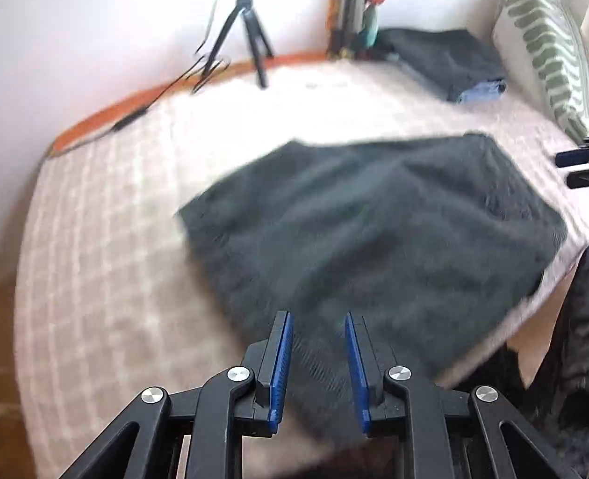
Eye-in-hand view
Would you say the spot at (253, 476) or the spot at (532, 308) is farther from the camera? the spot at (532, 308)
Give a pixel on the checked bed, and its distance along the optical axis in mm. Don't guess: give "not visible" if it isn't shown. (91, 262), 267 millimeters
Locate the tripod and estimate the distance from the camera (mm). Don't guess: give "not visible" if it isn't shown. (253, 36), 395 millimeters
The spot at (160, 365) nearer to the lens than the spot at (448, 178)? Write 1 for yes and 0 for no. 1
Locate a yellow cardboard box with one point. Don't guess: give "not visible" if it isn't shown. not visible
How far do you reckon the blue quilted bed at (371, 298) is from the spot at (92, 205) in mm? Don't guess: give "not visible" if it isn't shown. not visible
